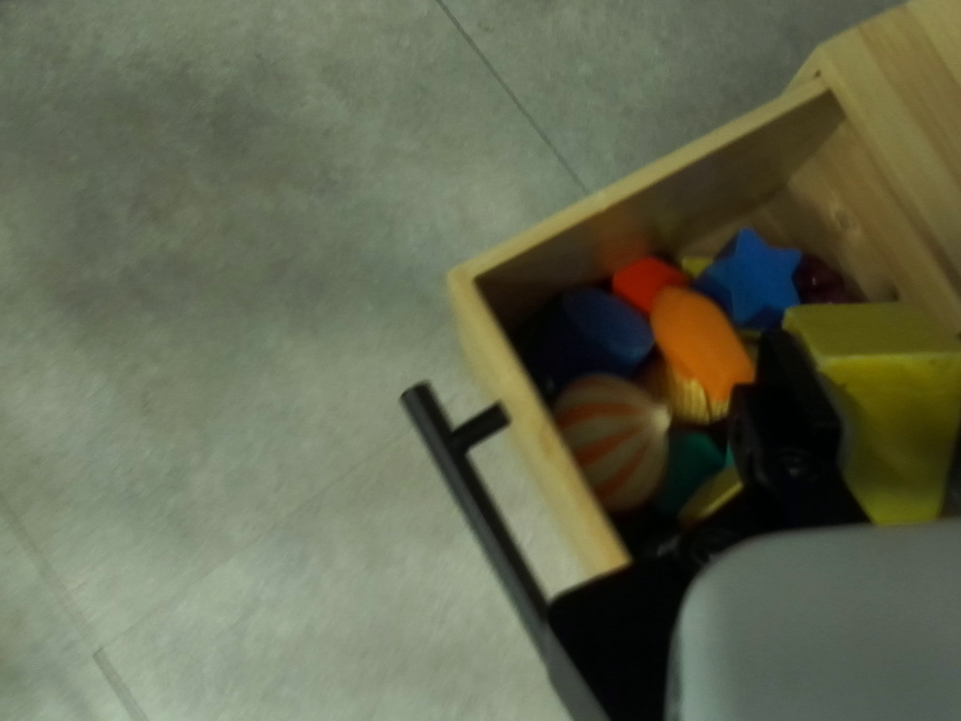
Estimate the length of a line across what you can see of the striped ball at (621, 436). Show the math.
Real span ≈ 5.3 cm
Edge pixels: (590, 376), (653, 495)
Apparent span = √((653 − 590)² + (495 − 376)²) = 135 px
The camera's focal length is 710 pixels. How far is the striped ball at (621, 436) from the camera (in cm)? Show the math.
Distance = focal length × real span ÷ apparent span = 710 × 5.3 ÷ 135 = 27.9 cm
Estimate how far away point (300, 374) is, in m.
0.346
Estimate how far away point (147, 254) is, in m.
0.347
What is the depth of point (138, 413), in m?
0.333
